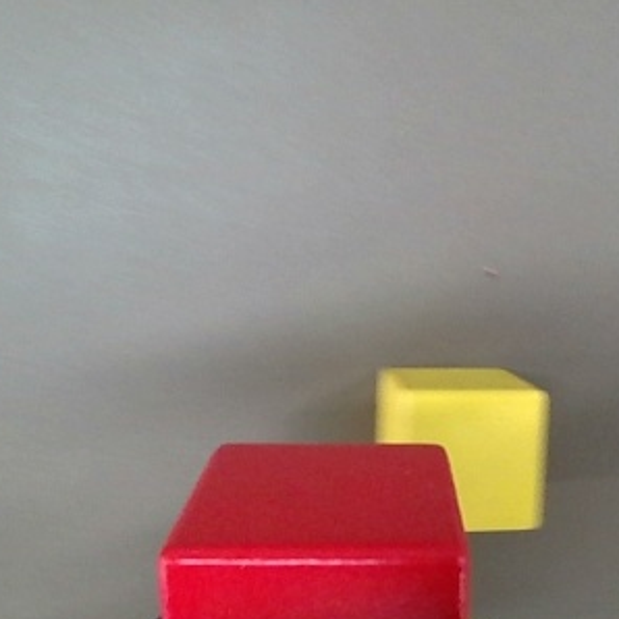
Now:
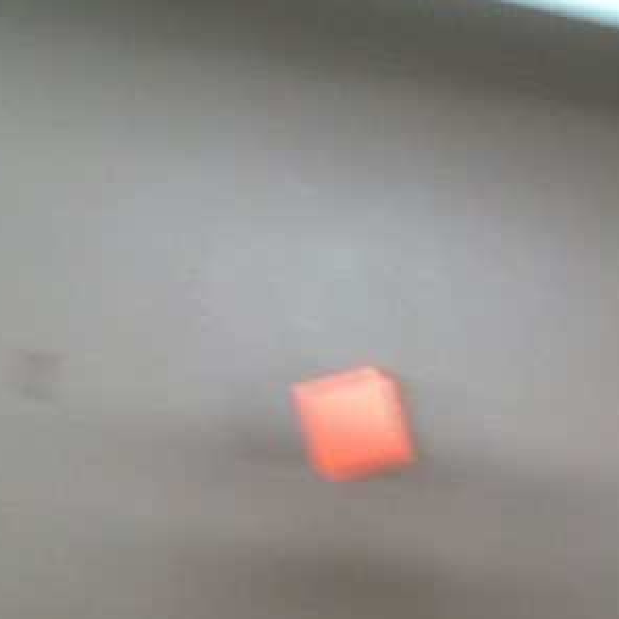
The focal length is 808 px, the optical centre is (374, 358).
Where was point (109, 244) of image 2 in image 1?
out of view
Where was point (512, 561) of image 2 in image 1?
[88, 253]
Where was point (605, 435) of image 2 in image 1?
out of view
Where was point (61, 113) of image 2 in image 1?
out of view
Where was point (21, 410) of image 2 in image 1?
out of view
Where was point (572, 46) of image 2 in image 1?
out of view
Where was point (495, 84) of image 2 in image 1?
out of view
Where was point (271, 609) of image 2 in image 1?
out of view
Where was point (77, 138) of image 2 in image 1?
out of view
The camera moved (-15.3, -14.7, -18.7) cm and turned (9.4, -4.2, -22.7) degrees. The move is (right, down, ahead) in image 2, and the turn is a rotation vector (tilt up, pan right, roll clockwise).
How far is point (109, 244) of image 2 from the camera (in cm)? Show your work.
In image 1: out of view, so can't triangulate
Depth ≈ 48.4 cm
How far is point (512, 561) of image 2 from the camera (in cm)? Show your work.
In image 1: (88, 253)
Lens distortion: small
Corrected for the turn = (88, 253) rotated by (-9.4, 4.2, 22.7) degrees = (191, 297)
Parallax in x = 191 - 512 = -321 px
Pixels from centre = 191 - 374 = -183 px
Depth = (focal length * move right - pixels from centre * move ahead) / parallax = (808 * (-15.3) - (-183) * (-18.7)) / (-321) = (-12362.4 - 3422.1) / (-321) = -15784.5 / (-321) = 49.2 cm
